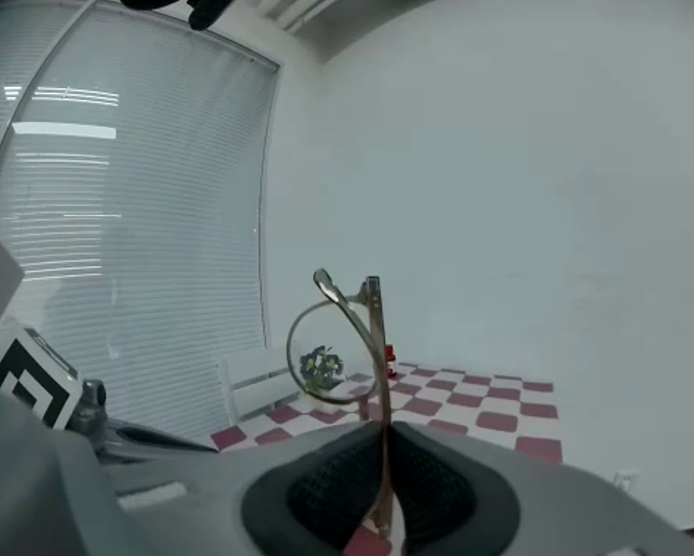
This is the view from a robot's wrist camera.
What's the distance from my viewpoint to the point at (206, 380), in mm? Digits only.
742
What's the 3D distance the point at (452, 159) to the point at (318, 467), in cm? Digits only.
85.3
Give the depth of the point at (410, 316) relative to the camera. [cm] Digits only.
77.0
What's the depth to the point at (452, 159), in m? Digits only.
0.672
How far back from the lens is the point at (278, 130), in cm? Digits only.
104.0
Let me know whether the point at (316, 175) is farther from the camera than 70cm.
yes
